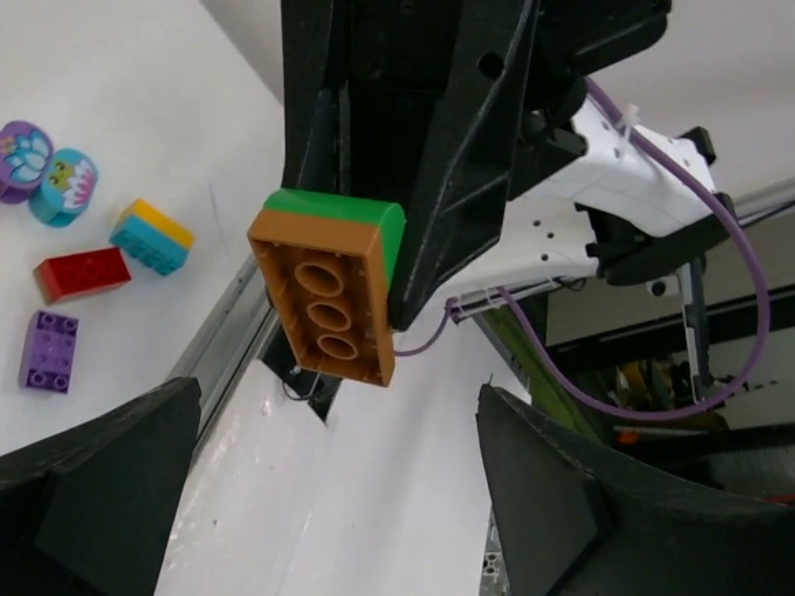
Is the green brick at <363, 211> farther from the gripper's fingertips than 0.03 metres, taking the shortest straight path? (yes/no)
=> yes
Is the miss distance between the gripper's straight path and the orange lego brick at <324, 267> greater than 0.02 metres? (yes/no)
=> yes
